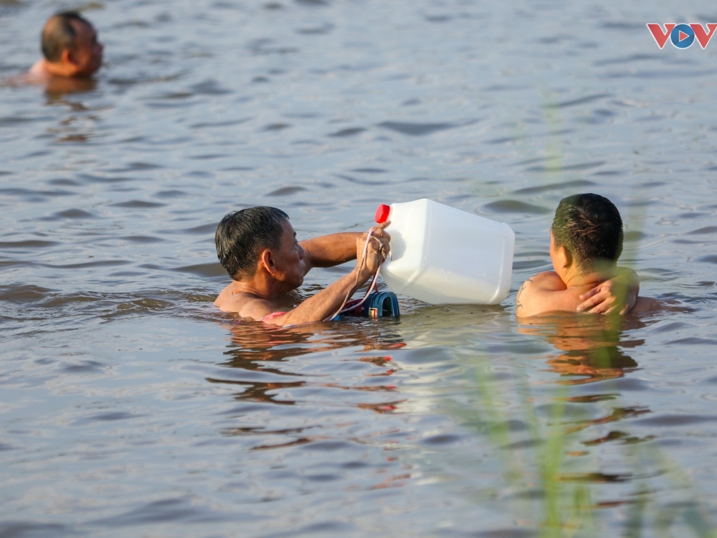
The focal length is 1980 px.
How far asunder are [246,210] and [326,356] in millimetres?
1645

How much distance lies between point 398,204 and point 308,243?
122 cm

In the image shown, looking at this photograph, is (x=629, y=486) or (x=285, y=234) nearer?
(x=629, y=486)

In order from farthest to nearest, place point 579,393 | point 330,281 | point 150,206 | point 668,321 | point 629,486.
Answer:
point 150,206 > point 330,281 > point 668,321 > point 579,393 > point 629,486

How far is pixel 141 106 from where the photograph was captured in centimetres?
2229

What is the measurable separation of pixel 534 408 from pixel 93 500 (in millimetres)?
1917

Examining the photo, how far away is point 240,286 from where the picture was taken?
36.8 ft

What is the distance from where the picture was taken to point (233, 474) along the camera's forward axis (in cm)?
709

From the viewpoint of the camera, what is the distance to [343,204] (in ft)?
50.4

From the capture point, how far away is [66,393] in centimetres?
888

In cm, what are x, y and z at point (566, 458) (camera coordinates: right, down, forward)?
(72, 66, 688)

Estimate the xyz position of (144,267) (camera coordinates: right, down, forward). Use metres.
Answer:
(-1.43, -0.01, 13.23)

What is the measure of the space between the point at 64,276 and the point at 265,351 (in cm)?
334

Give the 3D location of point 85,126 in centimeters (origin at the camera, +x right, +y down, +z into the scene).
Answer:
(-287, -150, 2084)

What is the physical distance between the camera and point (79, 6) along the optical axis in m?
35.0

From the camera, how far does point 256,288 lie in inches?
439

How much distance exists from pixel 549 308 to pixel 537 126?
9321mm

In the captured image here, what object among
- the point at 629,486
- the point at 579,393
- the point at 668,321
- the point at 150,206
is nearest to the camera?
the point at 629,486

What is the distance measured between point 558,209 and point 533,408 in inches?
81.1

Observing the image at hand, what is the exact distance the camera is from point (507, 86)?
21.6m

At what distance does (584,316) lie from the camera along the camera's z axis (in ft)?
32.6

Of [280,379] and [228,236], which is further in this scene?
[228,236]

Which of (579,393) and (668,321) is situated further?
(668,321)
